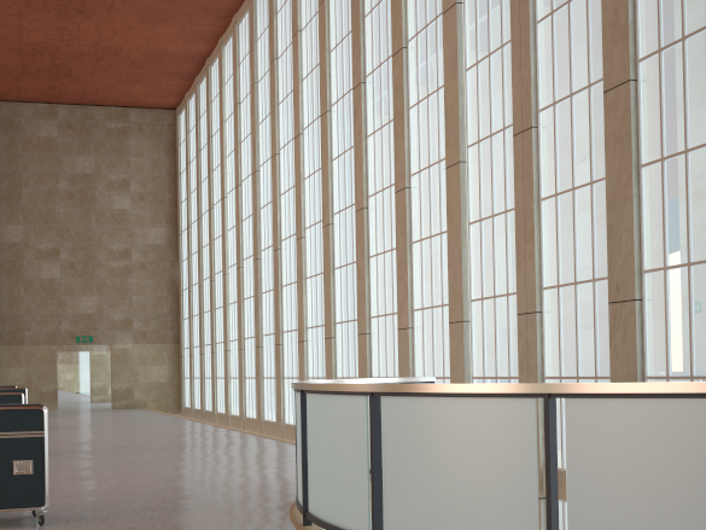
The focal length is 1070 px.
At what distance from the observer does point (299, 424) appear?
13.4 meters

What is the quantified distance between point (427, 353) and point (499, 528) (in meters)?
16.7

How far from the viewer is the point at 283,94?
129ft

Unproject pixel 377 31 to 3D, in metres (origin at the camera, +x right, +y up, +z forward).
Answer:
(0.64, 6.27, 29.59)

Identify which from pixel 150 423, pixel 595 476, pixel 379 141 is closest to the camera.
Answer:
pixel 595 476

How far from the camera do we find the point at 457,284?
23742mm

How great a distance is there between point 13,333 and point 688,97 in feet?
162

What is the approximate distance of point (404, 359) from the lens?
2679 centimetres

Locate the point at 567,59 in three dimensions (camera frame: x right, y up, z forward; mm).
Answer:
(3842, 3653, 19673)

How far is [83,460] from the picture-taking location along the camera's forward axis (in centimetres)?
2368

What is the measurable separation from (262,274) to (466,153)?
19.7 meters

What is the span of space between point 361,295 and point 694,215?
49.2ft

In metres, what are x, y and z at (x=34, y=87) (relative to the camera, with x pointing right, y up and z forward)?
(-16.97, 9.41, 57.33)

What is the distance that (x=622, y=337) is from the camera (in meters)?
17.4

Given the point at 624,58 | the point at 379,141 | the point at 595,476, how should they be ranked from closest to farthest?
the point at 595,476 < the point at 624,58 < the point at 379,141

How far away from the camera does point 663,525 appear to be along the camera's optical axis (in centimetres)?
804

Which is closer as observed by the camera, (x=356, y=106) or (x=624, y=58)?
(x=624, y=58)

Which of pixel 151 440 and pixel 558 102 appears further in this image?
pixel 151 440

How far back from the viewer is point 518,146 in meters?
21.1

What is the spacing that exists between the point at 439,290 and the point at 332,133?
988 cm

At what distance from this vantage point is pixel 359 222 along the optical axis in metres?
30.4

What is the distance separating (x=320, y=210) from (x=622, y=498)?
87.7 ft

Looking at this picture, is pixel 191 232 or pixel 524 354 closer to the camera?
pixel 524 354
